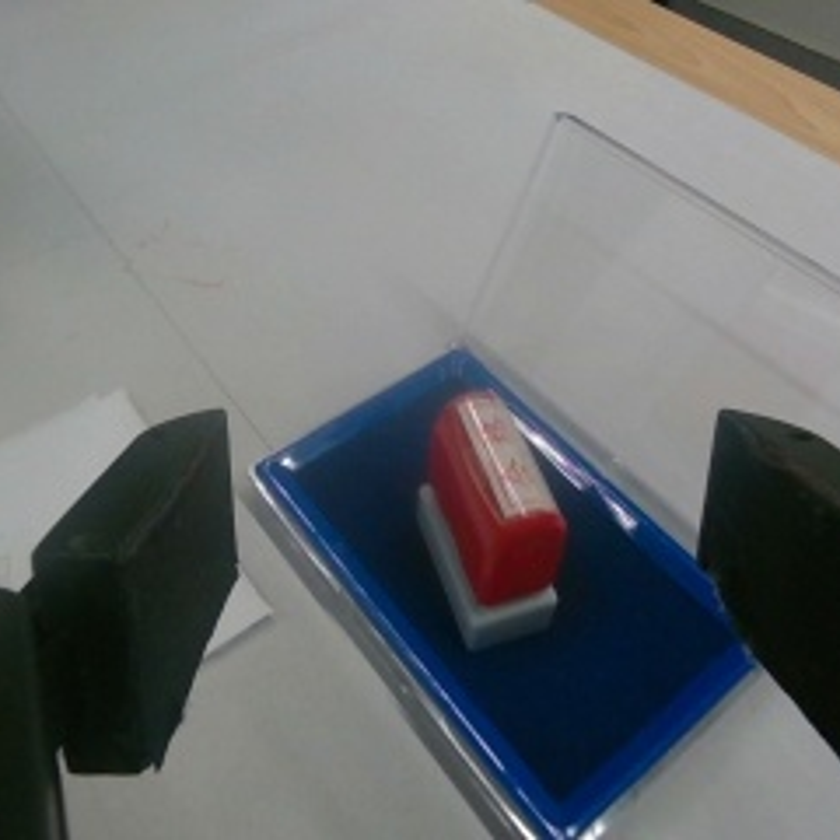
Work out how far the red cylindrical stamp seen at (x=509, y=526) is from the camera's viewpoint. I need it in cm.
About 16.1 centimetres.
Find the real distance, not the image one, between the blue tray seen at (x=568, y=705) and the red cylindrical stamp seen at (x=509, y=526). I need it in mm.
I get 58 millimetres.
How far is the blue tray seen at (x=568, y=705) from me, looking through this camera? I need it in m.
About 0.189 metres.
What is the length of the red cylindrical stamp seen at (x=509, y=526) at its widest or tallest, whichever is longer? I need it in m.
Best guess, 0.049 metres.
